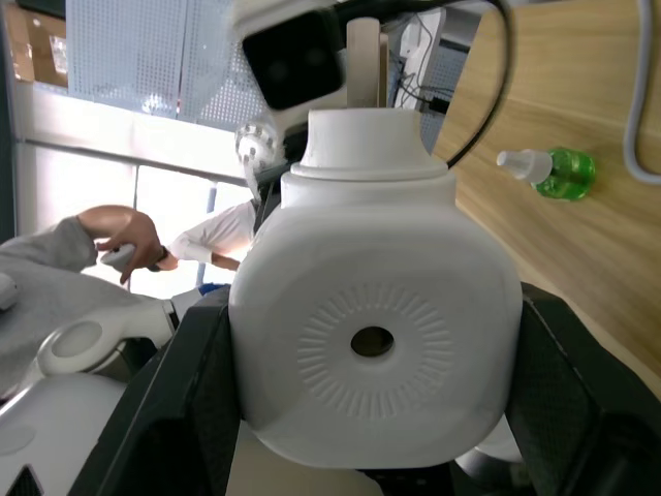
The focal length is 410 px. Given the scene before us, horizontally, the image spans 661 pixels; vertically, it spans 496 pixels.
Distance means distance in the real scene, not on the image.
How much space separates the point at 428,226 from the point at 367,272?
0.014 metres

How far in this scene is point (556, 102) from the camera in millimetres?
437

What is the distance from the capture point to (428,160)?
0.080 metres

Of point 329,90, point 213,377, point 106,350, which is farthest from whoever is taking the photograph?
point 106,350

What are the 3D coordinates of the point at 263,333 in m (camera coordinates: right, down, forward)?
(-0.012, 0.016, 0.076)

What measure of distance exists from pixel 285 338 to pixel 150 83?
5.395 feet

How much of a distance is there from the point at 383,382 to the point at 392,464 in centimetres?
2.0

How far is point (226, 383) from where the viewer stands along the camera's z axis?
0.252ft

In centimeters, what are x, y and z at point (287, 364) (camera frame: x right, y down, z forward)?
(-0.8, 2.2, 7.8)

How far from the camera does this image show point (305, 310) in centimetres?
7.4

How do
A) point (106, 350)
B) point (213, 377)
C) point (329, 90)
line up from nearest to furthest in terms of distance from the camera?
point (213, 377)
point (329, 90)
point (106, 350)

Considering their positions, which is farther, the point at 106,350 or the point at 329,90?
the point at 106,350

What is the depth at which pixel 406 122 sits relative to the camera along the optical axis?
0.075m

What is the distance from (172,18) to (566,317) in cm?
161.1

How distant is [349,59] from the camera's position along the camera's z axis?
85mm

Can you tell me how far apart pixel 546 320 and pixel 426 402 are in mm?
28

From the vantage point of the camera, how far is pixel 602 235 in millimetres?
360

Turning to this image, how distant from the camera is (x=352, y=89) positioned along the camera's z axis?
86 millimetres

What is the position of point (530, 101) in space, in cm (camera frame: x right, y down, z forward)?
(23.9, -17.8, 47.2)

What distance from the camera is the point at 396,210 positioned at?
2.87 inches

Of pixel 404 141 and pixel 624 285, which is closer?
pixel 404 141
